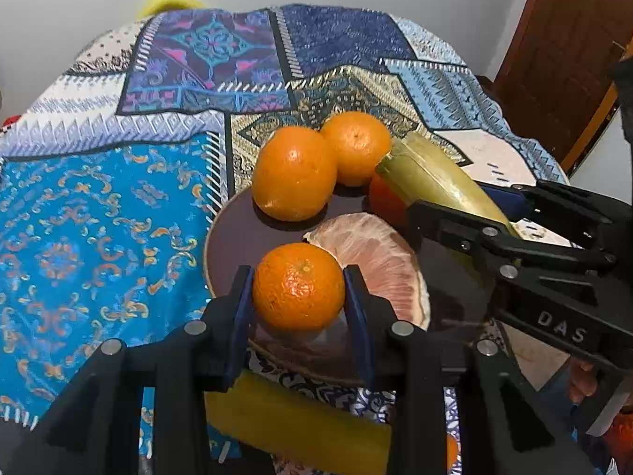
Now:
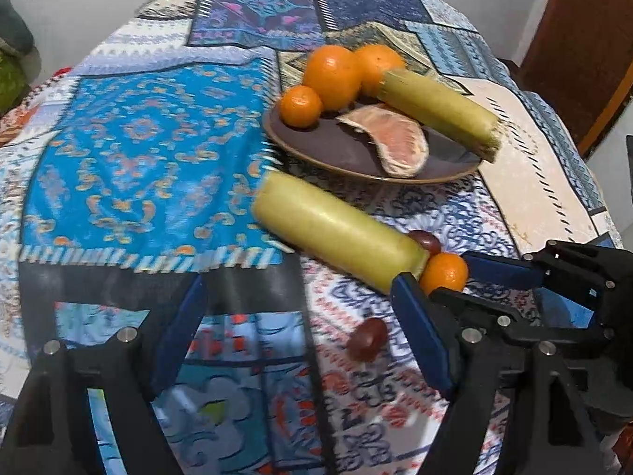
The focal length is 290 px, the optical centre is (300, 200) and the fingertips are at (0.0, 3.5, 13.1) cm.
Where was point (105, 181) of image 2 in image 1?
[29, 339]
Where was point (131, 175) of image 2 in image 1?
[55, 333]
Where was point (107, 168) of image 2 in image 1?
[28, 323]
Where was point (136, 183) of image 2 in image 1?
[63, 345]
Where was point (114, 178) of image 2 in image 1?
[38, 336]
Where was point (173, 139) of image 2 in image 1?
[94, 282]
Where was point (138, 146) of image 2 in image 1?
[57, 291]
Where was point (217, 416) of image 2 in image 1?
out of view
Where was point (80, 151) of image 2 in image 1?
out of view
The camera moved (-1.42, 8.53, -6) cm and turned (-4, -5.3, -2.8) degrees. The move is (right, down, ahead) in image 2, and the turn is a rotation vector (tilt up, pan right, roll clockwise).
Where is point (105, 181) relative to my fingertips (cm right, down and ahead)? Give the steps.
Same point in image 1: (29, 339)
Lens distortion: too large to triangulate
Estimated depth ~ 18.3 cm
Right of the camera ~ -14.8 cm
Down from the camera ~ -1.5 cm
From the fingertips = (right, down, depth) - fingertips = (-14.8, -1.5, 18.3) - (0.0, 3.5, 13.1) = (-14.8, -5.0, 5.2) cm
Between the fingers? no
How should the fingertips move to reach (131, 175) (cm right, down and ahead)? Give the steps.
Same point in image 1: (55, 333)
Lens distortion: too large to triangulate
Estimated depth ~ 19.3 cm
Right of the camera ~ -12.9 cm
Down from the camera ~ -1.9 cm
From the fingertips = (right, down, depth) - fingertips = (-12.9, -1.9, 19.3) - (0.0, 3.5, 13.1) = (-12.9, -5.4, 6.2) cm
Between the fingers? no
